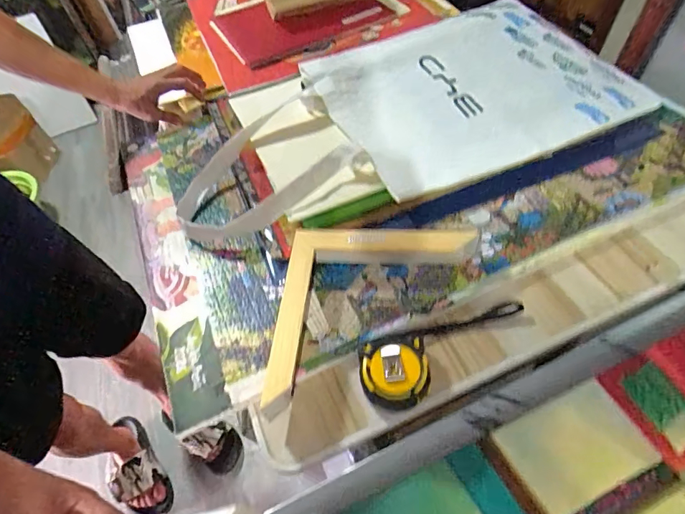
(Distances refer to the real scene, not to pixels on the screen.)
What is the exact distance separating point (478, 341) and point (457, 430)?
0.109 metres

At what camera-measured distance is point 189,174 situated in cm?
65.4

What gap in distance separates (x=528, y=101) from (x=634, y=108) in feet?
0.462

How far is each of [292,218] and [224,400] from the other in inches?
8.89

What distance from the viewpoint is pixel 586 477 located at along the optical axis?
0.410 meters

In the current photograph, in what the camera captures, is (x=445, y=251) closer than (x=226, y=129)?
Yes

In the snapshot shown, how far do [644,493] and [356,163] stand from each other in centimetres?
45.4

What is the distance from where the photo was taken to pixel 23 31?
611 mm

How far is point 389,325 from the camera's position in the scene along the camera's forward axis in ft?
1.521

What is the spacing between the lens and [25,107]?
74.35 inches

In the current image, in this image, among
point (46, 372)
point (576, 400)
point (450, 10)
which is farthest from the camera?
point (450, 10)

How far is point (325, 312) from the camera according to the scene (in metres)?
0.486

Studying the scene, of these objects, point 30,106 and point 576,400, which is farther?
point 30,106

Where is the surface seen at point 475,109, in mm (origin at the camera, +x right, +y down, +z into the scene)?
(186, -207, 615)

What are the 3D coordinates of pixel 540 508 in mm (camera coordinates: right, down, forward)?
(179, 227, 400)

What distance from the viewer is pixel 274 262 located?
53.0 centimetres

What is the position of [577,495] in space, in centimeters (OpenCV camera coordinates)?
(21.4, 21.7, 40.3)

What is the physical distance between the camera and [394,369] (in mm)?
413

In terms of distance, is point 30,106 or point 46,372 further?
point 30,106

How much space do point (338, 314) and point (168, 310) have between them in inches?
7.88

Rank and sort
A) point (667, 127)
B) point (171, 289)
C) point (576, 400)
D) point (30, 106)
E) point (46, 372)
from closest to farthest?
point (576, 400) < point (171, 289) < point (667, 127) < point (46, 372) < point (30, 106)

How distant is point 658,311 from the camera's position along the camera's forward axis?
0.552m

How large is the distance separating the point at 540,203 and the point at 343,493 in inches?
16.16
